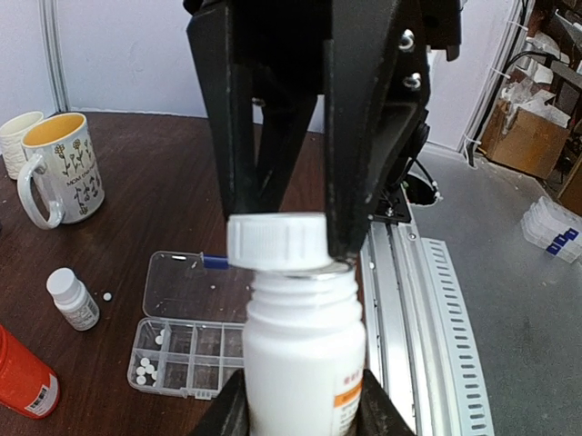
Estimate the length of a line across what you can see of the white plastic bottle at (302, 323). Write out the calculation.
Actual size ≈ 2.9 cm
Edge pixels: (242, 331), (361, 316)
Apparent size = sqrt((361 - 242)^2 + (331 - 316)^2) = 120 px
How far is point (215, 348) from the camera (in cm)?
24.5
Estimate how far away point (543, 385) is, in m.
0.241
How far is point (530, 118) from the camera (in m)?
0.549
